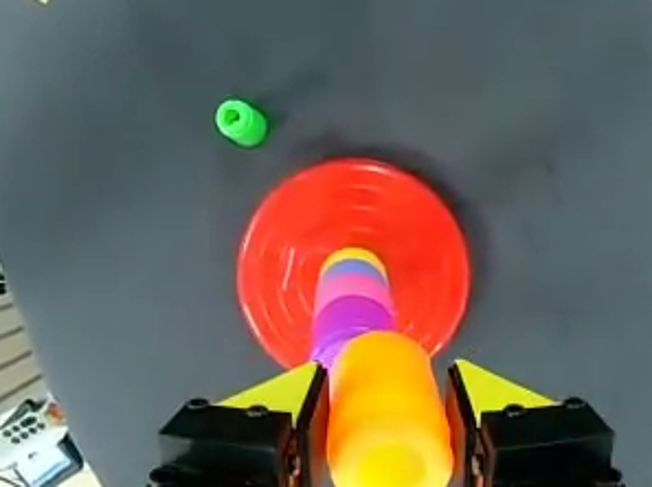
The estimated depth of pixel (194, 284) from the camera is 14.2 inches.
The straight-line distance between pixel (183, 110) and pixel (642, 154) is 15.1 inches.
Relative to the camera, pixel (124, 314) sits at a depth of 14.5 inches.
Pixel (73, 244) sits 14.4 inches from the camera.
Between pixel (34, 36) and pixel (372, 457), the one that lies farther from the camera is pixel (34, 36).
